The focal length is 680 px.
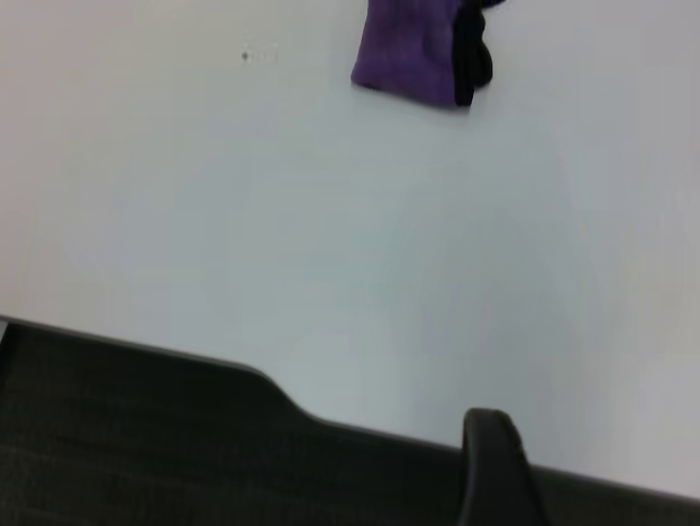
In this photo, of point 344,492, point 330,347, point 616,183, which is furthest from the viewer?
point 344,492

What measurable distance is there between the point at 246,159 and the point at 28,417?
1.047m

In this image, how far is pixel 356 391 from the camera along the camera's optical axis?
45.8 cm

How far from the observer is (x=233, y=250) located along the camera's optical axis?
1.622 feet

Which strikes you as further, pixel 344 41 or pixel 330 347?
pixel 344 41

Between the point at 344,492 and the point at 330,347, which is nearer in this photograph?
the point at 330,347

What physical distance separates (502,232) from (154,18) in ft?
1.086

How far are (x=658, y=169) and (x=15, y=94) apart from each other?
49.8cm

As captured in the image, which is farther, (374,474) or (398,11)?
(374,474)

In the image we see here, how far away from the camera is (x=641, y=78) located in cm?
55.0

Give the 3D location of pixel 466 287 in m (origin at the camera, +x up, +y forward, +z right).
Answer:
(-0.017, 0.486, 0.083)

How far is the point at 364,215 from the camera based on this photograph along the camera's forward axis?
506 millimetres

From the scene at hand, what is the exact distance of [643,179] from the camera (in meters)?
0.518

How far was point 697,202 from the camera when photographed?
512 millimetres

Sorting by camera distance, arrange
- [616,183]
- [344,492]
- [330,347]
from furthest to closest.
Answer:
[344,492] → [616,183] → [330,347]

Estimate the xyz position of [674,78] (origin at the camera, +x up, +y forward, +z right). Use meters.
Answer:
(0.147, 0.551, 0.257)

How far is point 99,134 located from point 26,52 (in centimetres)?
10.1

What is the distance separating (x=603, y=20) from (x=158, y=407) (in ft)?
3.518

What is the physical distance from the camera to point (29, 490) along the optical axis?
4.218 ft

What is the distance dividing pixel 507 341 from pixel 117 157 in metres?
0.318

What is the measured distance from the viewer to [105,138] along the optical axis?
1.725 ft

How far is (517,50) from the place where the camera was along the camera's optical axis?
1.833 feet

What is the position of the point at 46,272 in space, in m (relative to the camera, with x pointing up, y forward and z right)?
(-0.007, 0.487, -0.215)
